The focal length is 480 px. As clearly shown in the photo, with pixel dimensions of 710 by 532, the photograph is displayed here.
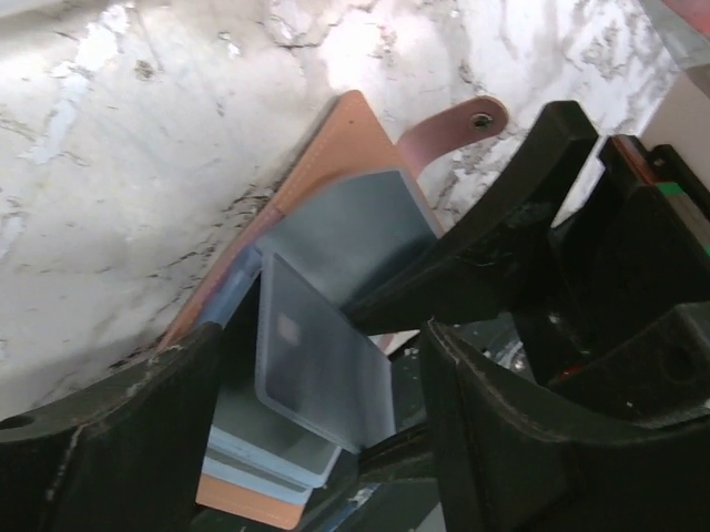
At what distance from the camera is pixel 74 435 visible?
65 millimetres

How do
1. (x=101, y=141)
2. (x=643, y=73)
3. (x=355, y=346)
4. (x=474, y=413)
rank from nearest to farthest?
1. (x=474, y=413)
2. (x=101, y=141)
3. (x=355, y=346)
4. (x=643, y=73)

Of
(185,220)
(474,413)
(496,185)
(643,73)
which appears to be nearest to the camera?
(474,413)

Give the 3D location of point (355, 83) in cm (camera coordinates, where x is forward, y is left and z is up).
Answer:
(19.4, 0.0, 7.3)

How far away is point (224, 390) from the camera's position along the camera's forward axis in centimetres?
16.0

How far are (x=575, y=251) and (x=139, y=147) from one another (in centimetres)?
15.0

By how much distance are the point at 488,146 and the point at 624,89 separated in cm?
22.3

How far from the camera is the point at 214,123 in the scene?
153 mm

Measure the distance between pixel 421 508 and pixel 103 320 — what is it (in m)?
0.234

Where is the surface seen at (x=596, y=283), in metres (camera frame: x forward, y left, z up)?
(0.157, -0.079, -0.006)

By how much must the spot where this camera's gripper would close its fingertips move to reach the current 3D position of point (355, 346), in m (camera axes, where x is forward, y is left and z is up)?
(0.049, -0.010, -0.013)

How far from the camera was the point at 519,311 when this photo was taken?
209 mm

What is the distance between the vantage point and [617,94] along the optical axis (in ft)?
1.321

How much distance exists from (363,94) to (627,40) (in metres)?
0.319

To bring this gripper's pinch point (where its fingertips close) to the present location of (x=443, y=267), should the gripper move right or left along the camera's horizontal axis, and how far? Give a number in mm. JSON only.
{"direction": "right", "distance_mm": 43}

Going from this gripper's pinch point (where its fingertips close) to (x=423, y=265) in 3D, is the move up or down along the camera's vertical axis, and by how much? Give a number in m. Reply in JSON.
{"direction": "up", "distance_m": 0.021}

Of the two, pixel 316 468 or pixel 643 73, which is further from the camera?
pixel 643 73

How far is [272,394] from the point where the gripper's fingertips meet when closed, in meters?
0.025

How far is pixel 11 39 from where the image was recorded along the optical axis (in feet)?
0.369

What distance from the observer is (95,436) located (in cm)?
6.9

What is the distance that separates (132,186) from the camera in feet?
0.455

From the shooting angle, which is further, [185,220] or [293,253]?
[293,253]

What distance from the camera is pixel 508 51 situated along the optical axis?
0.888 ft

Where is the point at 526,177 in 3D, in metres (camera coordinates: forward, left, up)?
(0.160, -0.057, 0.029)

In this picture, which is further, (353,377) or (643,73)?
(643,73)

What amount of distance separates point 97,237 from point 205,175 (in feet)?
0.126

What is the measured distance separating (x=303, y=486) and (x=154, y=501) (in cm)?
11.0
